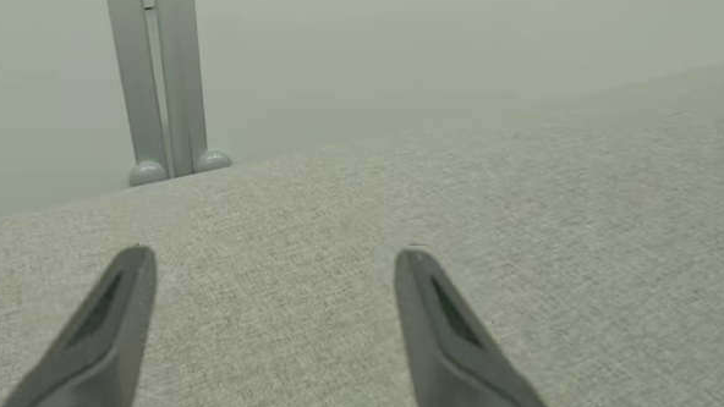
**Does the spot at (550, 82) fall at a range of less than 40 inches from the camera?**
Yes.

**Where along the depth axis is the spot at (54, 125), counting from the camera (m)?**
About 0.538 meters from the camera.

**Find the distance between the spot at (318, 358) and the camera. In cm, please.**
Roughly 19.1 centimeters from the viewpoint.

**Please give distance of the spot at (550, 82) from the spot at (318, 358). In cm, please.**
About 72.6 centimeters apart.

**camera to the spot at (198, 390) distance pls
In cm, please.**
It's roughly 17.5 centimeters from the lens.

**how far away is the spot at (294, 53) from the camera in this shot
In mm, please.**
Maybe 629 millimeters.

